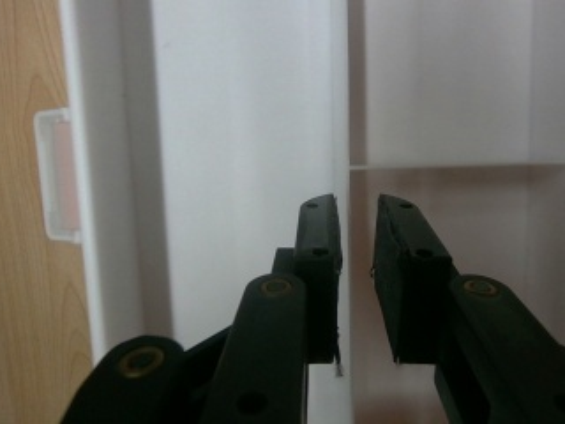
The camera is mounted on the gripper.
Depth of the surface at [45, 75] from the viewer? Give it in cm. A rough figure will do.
~24 centimetres

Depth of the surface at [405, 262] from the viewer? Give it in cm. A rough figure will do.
~8 centimetres

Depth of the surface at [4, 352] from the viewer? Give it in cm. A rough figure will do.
~26 centimetres

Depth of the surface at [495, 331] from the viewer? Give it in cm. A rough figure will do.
~6 centimetres

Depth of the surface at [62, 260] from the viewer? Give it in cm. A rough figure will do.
~25 centimetres

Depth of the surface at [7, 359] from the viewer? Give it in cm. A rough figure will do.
~26 centimetres

